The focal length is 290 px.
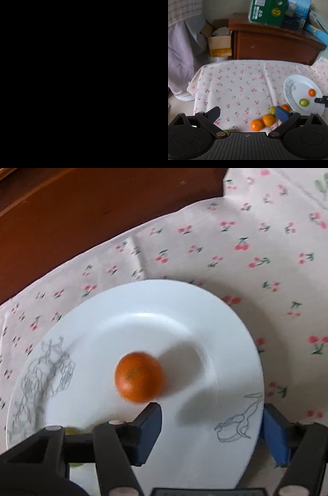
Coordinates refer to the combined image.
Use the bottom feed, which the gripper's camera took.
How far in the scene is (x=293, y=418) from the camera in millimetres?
151

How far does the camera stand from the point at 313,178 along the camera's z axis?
0.162 metres

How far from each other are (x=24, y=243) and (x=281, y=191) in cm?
27.7

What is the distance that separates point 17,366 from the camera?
27.2 centimetres

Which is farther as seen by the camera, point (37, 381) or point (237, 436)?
point (37, 381)

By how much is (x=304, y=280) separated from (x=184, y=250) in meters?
0.119

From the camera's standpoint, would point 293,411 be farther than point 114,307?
No

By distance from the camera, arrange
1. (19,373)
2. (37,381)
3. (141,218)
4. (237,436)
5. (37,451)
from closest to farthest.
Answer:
(37,451) → (237,436) → (37,381) → (19,373) → (141,218)

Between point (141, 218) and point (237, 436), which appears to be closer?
point (237, 436)

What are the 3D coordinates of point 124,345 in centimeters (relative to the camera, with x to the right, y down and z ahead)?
(-3.1, 1.0, 22.6)

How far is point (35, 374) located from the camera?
0.787ft

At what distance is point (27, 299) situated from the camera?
0.330 m

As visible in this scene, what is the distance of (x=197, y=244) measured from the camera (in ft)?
0.892

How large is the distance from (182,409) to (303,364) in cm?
8.3

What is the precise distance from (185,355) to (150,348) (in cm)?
3.1

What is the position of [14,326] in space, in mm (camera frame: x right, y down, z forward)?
(-180, -7, 312)

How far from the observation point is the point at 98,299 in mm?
255

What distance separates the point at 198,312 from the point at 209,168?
187 mm

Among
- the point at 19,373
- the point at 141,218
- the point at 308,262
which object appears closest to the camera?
the point at 308,262

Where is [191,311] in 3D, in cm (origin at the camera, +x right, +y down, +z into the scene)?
(2.0, -1.5, 20.9)

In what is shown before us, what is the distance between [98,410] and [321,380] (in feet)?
0.505

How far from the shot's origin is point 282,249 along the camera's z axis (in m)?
0.227

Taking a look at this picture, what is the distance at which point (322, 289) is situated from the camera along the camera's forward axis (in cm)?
19.1
